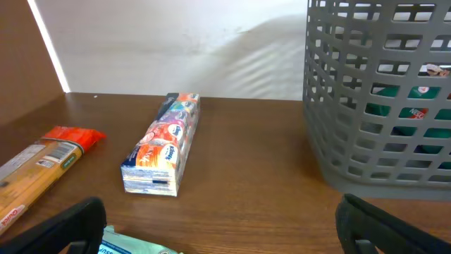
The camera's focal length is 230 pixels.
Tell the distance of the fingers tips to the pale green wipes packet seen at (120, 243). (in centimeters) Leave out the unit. 19.1
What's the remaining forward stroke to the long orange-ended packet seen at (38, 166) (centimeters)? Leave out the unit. 20.5
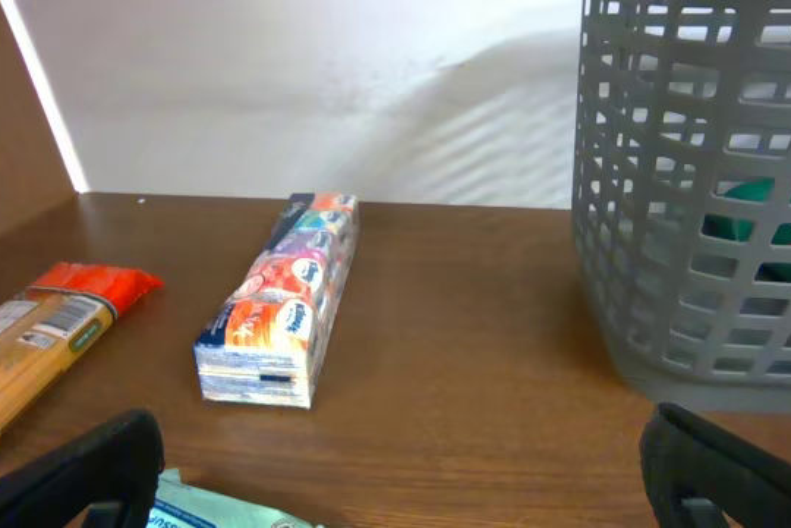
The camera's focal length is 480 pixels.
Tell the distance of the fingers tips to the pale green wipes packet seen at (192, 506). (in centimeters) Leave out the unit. 19.2
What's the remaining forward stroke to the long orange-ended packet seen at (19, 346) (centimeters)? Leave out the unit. 20.3
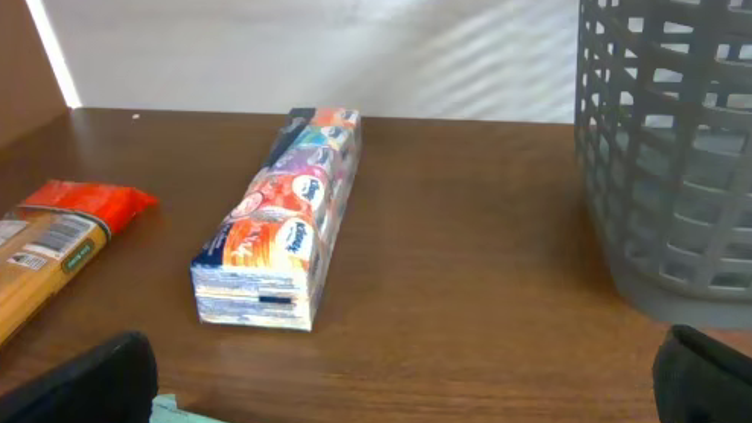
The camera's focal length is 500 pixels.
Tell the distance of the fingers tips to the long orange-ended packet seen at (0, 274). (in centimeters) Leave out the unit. 36.6
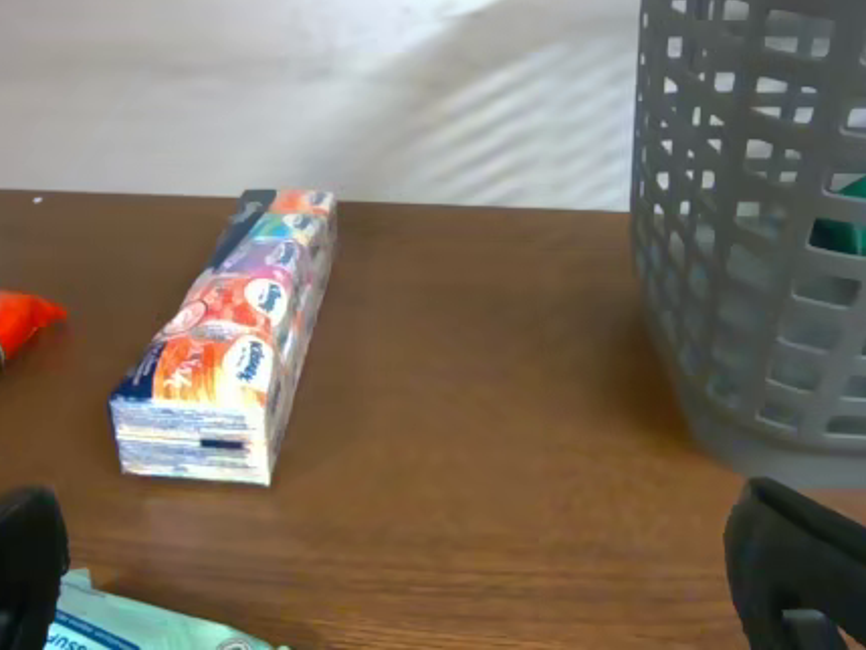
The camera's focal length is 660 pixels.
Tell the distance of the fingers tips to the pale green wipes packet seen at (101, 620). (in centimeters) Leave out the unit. 19.3
